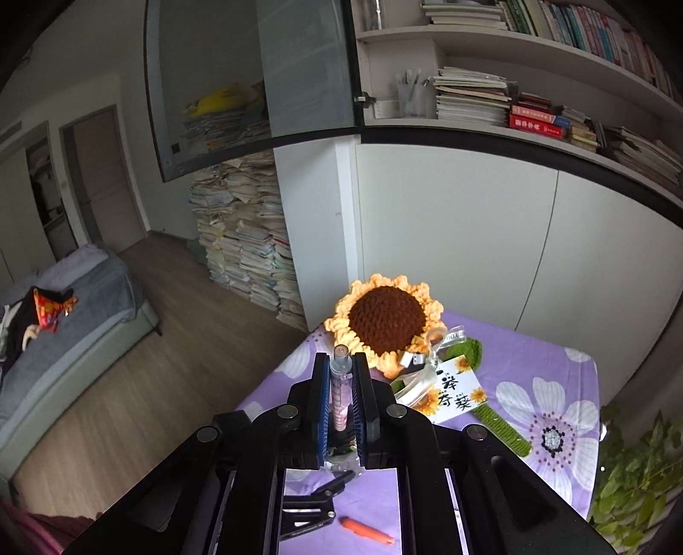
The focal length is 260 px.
Q1. whether the surface at x=490, y=282 is farther from the viewer than the surface at x=167, y=300
A1. no

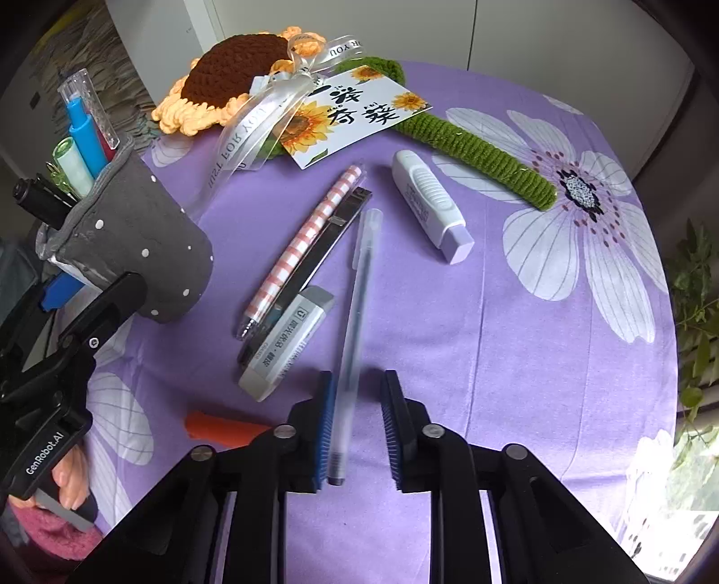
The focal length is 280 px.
Q2. whether the surface at x=484, y=474 is farther from the viewer than the surface at x=576, y=351
A2. no

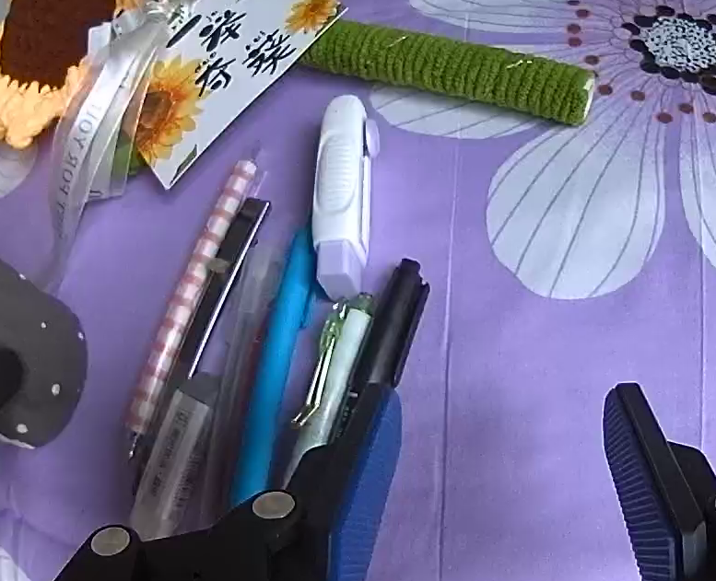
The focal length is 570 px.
Q3. whether the surface at x=681, y=168 is farther from the viewer than the surface at x=576, y=549
A3. yes

